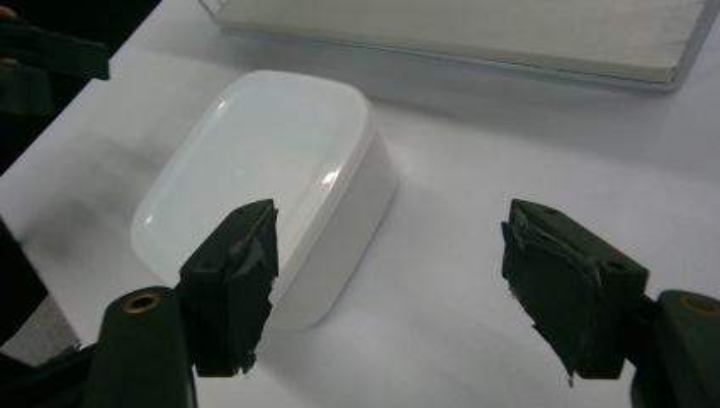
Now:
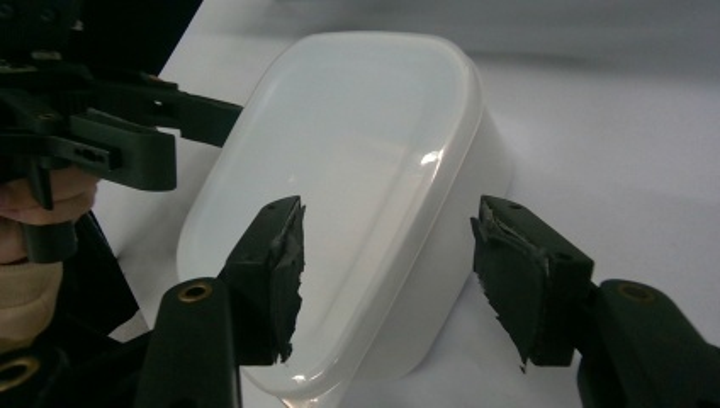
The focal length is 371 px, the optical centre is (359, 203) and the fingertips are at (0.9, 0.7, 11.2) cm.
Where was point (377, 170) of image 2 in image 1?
[299, 173]
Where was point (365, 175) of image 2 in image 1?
[291, 176]
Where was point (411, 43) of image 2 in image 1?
[329, 87]
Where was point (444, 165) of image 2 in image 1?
[342, 172]
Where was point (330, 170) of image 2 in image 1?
[266, 171]
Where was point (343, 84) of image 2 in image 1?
[279, 111]
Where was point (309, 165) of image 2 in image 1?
[251, 167]
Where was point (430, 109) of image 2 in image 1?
[337, 135]
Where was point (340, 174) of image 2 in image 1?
[273, 174]
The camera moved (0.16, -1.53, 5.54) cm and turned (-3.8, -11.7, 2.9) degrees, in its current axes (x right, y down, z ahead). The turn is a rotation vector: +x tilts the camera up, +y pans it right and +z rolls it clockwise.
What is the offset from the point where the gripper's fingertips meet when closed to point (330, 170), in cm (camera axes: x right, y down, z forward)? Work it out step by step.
Same point in image 1: (266, 171)
Lens distortion: small
Without the rotation = (266, 171) rotated by (3.8, 11.7, -2.9) degrees = (341, 150)
Parallax in y = 150 - 170 = -20 px
Pixels from centre = 150 - 203 = -53 px
Depth = (focal length * move down - pixels from centre * move ahead) / parallax = (371 * (-1.53) - (-53) * 5.54) / (-20) = (-567.63 - (-293.62)) / (-20) = -274.01 / (-20) = 13.7 cm
Right of the camera = (x - centre x) * depth / focal length = (330 - 359) * 13.7 / 371 = -1.1 cm
Down from the camera = (y - centre y) * depth / focal length = (170 - 203) * 13.7 / 371 = -1.2 cm
Offset = (right, down, depth) - fingertips = (-1.1, -1.2, 13.7) - (0.9, 0.7, 11.2) = (-2.0, -1.9, 2.5) cm
Between the fingers? no
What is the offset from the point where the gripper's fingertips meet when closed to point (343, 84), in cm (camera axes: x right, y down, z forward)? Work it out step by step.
Same point in image 1: (279, 111)
Lens distortion: small
Without the rotation = (279, 111) rotated by (3.8, 11.7, -2.9) degrees = (350, 89)
Parallax in x = 350 - 343 = 7 px, too small to triangulate
Depth by eye: about 13.9 cm
Right of the camera = (x - centre x) * depth / focal length = (343 - 359) * 13.9 / 371 = -0.6 cm
Down from the camera = (y - centre y) * depth / focal length = (84 - 203) * 13.9 / 371 = -4.5 cm
Offset = (right, down, depth) - fingertips = (-0.6, -4.5, 13.9) - (0.9, 0.7, 11.2) = (-1.5, -5.2, 2.7) cm
Between the fingers? no
